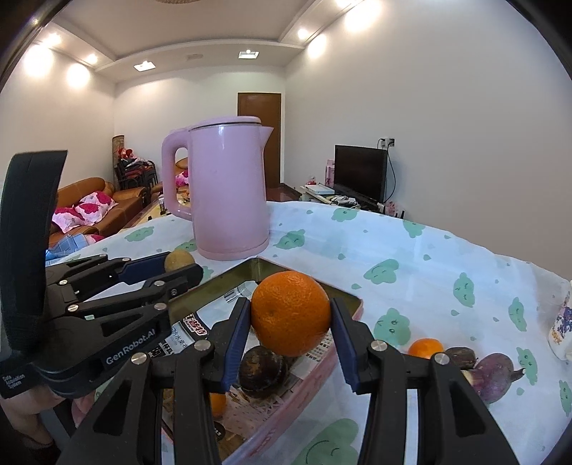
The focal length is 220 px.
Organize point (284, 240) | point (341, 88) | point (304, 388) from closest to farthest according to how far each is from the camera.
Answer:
point (304, 388) → point (284, 240) → point (341, 88)

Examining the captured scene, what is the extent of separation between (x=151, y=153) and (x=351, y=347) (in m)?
4.597

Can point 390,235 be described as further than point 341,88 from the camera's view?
No

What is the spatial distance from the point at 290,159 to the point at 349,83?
6.864 ft

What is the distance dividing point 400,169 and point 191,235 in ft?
5.398

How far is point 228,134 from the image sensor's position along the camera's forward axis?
0.927 ft

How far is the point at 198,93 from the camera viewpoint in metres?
3.189

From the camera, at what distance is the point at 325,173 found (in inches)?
97.30

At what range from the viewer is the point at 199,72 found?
2985mm

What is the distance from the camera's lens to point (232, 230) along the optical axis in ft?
1.119

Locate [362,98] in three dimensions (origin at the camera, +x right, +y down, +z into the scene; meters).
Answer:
(0.724, -1.453, 1.721)

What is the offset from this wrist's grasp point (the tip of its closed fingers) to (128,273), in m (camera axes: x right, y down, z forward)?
(-0.126, -0.016, 0.007)

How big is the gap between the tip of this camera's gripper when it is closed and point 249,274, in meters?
0.159

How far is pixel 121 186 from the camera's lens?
9.774ft

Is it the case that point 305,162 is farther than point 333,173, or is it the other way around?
point 305,162

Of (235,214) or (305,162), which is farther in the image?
(305,162)

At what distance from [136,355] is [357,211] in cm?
40.5

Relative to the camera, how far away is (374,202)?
166.1 cm

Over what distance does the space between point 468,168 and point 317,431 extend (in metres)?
1.479

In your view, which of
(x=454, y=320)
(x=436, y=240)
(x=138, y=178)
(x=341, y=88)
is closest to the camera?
(x=454, y=320)

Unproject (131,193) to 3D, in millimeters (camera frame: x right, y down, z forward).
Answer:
(-2393, -806, 2632)

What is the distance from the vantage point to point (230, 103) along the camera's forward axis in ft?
11.374

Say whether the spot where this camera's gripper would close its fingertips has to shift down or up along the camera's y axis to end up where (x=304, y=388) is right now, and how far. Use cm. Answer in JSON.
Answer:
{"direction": "down", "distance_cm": 5.8}

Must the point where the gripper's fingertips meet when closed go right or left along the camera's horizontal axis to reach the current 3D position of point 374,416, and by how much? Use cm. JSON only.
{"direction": "right", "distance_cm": 2.2}

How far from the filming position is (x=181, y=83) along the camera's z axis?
2.970m

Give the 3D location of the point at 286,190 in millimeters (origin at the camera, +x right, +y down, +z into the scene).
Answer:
(-43, -1029, 3983)

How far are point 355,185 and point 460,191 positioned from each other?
101.8 cm
